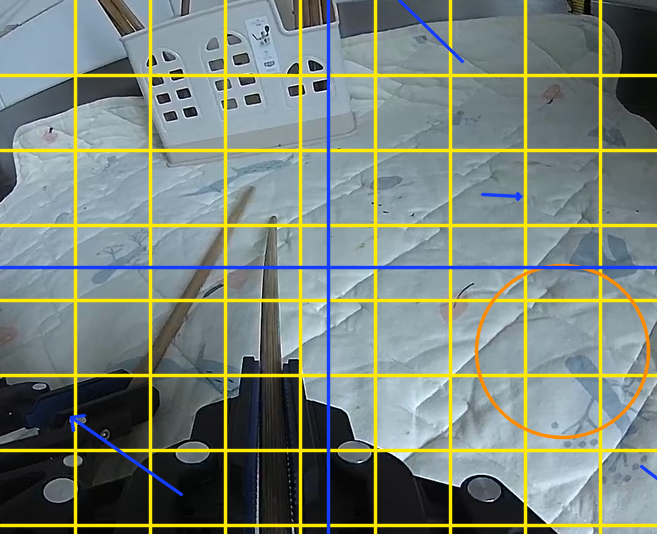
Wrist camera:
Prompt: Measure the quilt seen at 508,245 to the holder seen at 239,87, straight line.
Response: approx 25.5 centimeters

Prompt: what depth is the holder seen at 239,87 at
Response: I'd say 34.0 centimeters.

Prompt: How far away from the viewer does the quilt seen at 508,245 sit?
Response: 22.6 centimeters from the camera.

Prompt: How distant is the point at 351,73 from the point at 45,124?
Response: 40.9 centimeters or so.

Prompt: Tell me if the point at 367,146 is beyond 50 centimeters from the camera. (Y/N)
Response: N

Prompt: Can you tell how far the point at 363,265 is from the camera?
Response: Somewhere near 23.4 centimeters.

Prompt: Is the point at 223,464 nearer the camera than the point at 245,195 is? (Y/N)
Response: Y

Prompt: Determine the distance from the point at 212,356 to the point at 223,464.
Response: Roughly 12.8 centimeters in a straight line.

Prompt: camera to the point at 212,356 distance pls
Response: About 19.9 centimeters.

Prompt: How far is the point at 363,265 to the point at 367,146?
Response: That's roughly 15.6 centimeters.

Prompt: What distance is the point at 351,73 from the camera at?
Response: About 40.1 centimeters from the camera.

